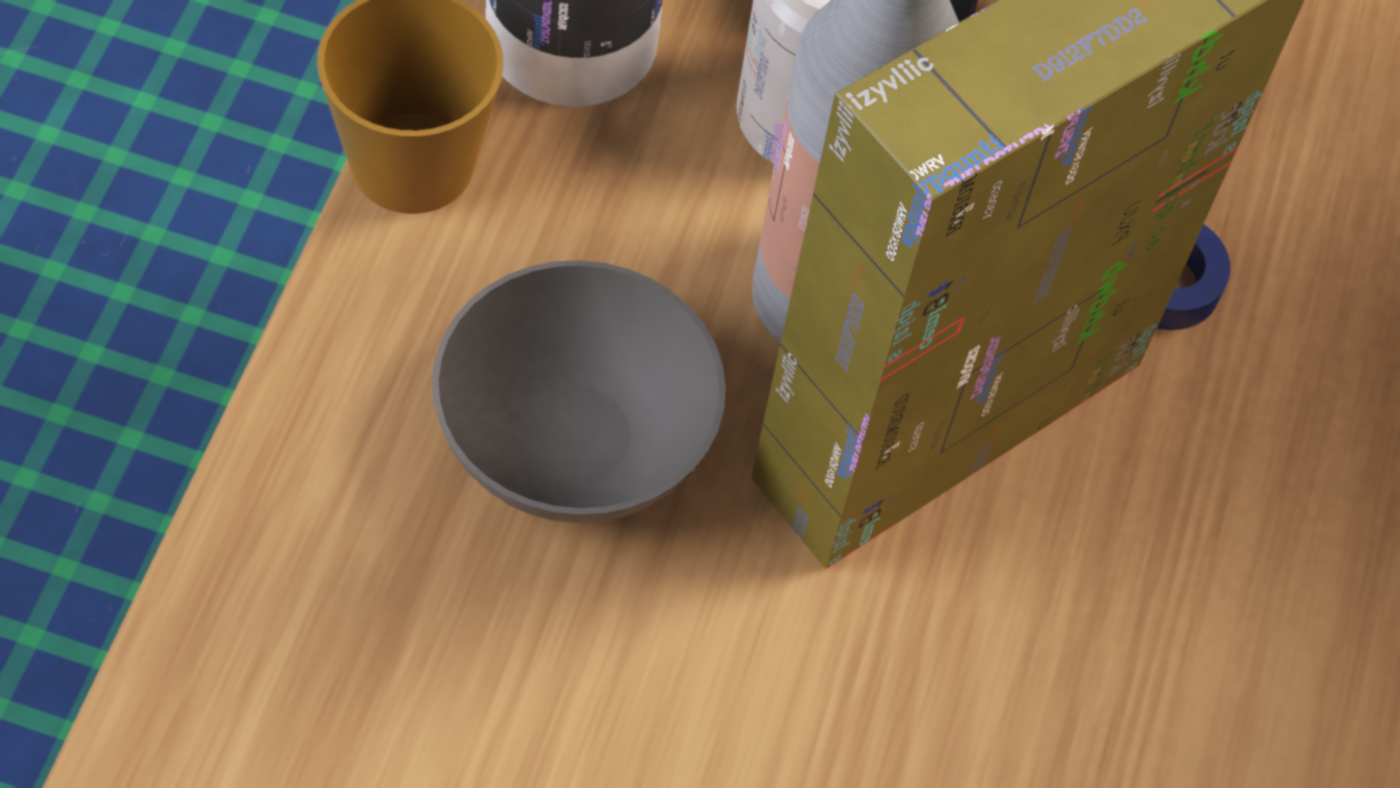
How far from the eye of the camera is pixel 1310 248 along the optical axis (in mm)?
1323

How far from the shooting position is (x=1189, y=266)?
131.0 cm

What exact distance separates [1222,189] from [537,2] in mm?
360

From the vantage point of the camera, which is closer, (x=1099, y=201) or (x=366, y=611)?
(x=1099, y=201)

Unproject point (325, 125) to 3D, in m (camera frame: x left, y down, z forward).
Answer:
(0.298, -0.213, 2.100)

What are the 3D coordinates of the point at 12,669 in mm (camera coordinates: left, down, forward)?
(481, 193, 1848)

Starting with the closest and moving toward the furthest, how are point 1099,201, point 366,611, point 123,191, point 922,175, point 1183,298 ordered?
point 922,175
point 1099,201
point 366,611
point 1183,298
point 123,191

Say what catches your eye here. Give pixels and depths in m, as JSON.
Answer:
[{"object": "cup", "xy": [411, 90], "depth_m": 1.300}, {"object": "bowl", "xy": [578, 390], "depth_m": 1.241}]

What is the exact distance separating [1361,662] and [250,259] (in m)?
1.07

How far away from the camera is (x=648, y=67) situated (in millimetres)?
1340

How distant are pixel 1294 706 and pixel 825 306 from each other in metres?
0.31

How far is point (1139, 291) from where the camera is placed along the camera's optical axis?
3.897 feet

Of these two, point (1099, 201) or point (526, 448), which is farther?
point (526, 448)

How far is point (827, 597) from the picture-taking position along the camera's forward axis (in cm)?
120.3

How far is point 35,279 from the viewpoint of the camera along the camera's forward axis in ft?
6.58

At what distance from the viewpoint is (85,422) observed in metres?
1.95

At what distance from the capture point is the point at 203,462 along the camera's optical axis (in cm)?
121.0

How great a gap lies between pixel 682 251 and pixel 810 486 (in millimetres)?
170
